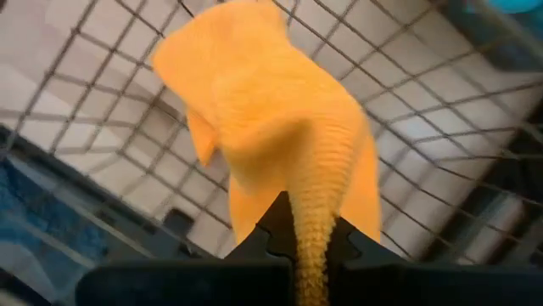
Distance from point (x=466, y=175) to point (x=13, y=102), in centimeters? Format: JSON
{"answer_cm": 39.6}
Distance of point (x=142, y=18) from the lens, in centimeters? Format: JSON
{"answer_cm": 22.1}
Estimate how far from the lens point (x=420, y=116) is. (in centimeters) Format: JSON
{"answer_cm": 23.6}
